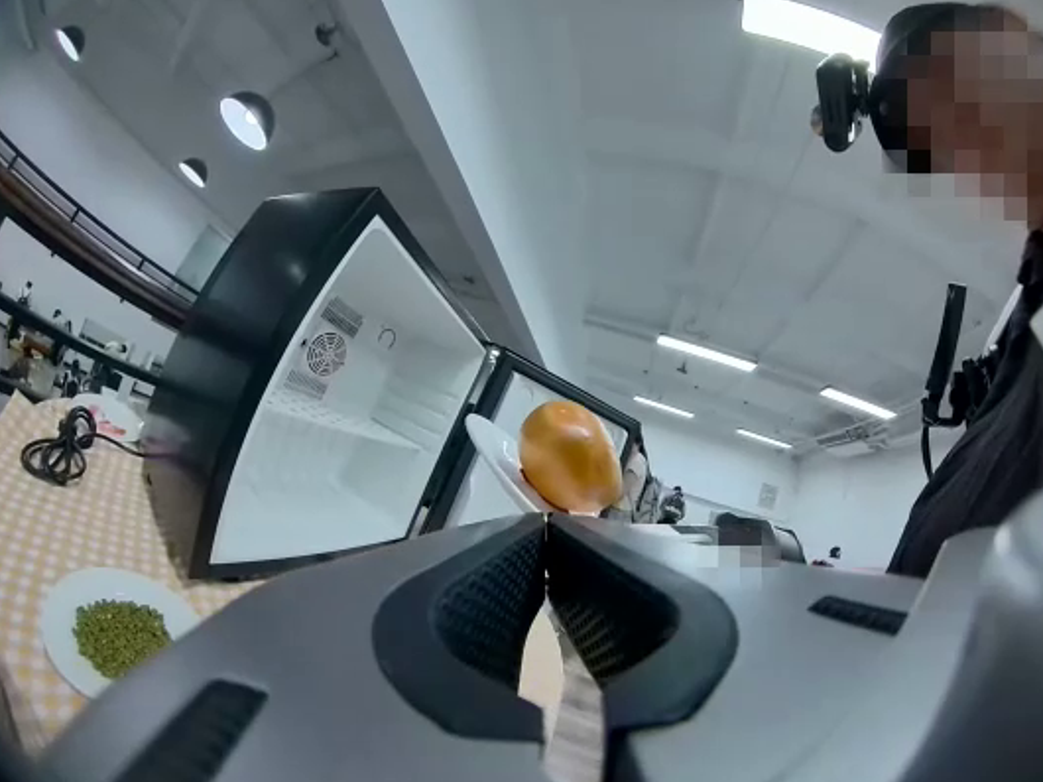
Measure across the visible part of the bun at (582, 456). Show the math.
Actual size ≈ 7.0 cm
Edge pixels: (520, 456), (618, 456)
Size in pixels = 618 - 520 = 98 px
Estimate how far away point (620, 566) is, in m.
0.07
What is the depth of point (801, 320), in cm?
306.4
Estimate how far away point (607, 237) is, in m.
3.37
